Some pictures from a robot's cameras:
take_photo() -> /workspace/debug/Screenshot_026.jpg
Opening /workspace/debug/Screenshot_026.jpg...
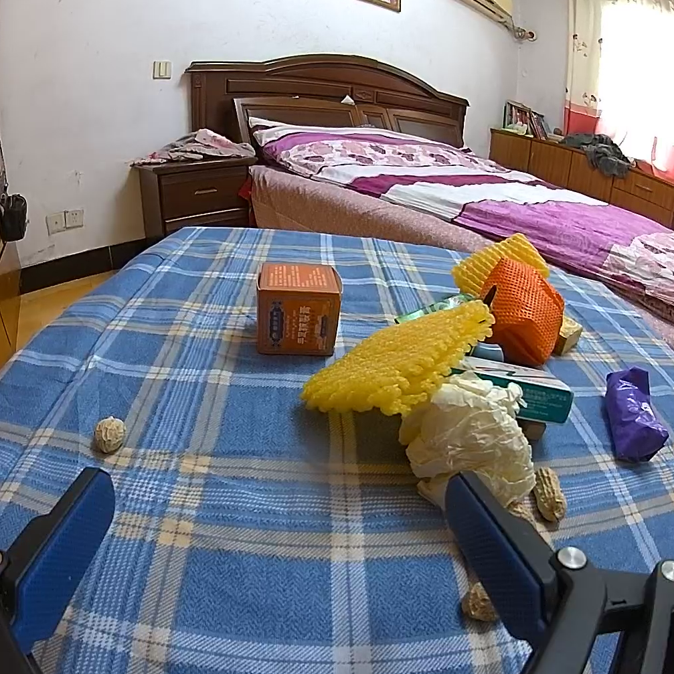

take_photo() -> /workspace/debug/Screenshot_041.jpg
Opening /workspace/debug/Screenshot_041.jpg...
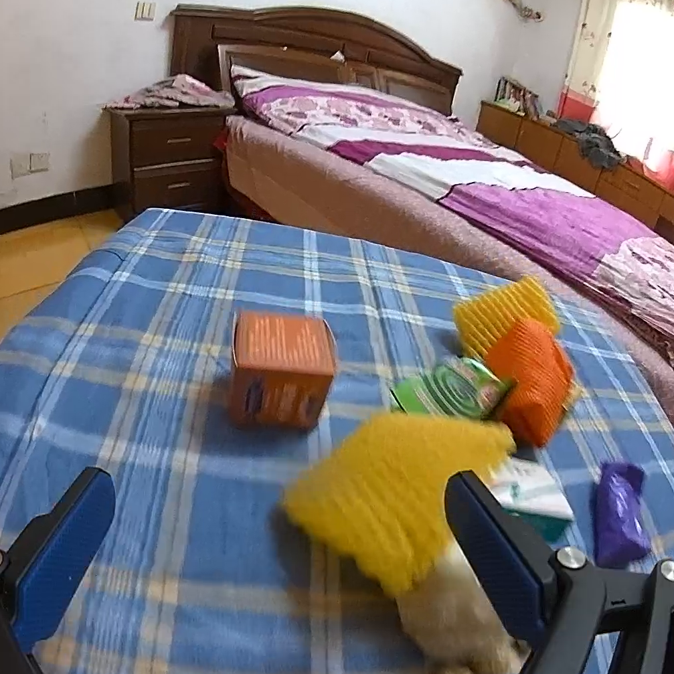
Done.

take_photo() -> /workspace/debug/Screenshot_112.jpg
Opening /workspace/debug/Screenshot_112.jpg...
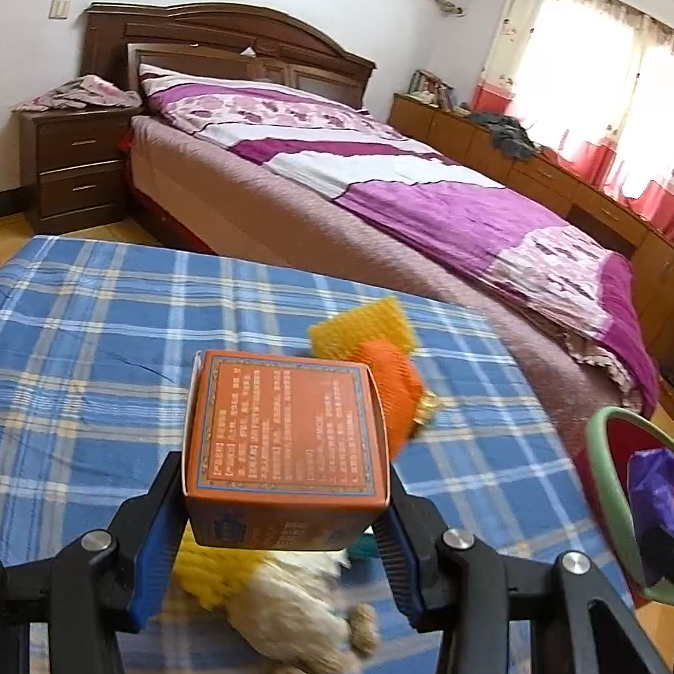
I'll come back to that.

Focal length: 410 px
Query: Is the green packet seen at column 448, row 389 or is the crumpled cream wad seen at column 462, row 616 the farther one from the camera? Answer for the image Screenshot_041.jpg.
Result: The green packet.
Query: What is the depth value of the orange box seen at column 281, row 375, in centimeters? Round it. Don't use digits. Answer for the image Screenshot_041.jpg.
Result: Nineteen centimetres.
